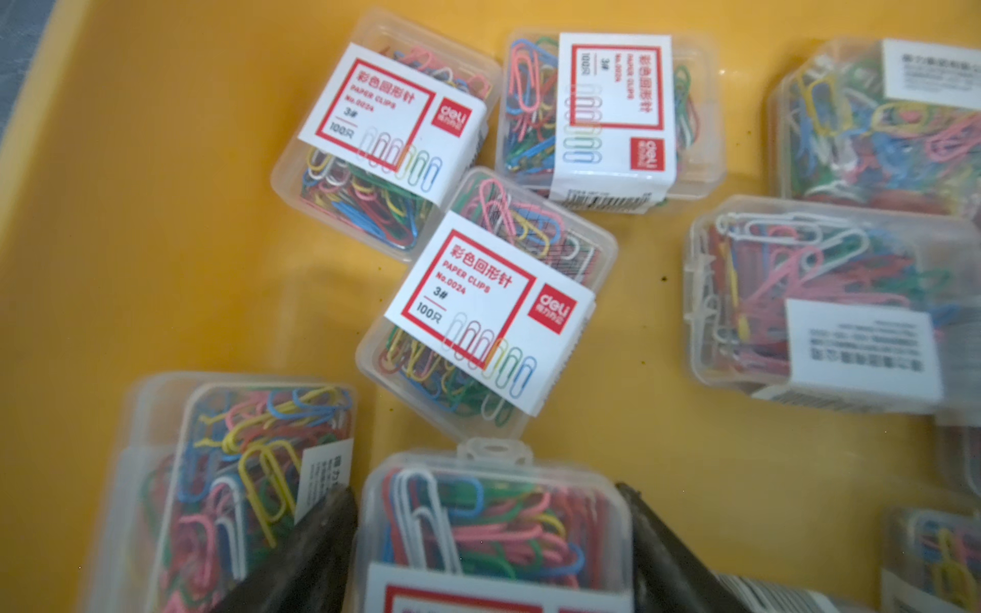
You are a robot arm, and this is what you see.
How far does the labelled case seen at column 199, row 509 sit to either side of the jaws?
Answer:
Looks like 0.060 meters left.
